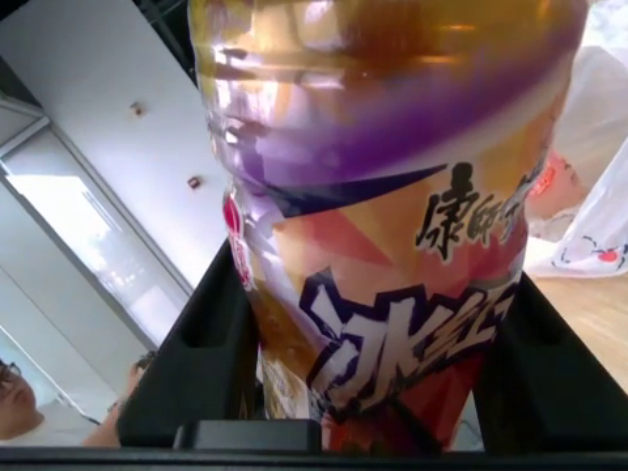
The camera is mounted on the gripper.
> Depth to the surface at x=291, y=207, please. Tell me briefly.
I'd estimate 6.6cm.
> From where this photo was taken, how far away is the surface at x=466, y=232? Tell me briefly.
Its depth is about 6.7cm.
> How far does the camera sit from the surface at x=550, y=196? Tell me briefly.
The camera is 50.5cm from the surface at x=550, y=196.
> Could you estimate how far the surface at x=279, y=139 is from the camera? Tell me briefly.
Roughly 6.1cm from the viewpoint.
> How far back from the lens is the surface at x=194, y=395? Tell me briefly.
Depth: 7.2cm.
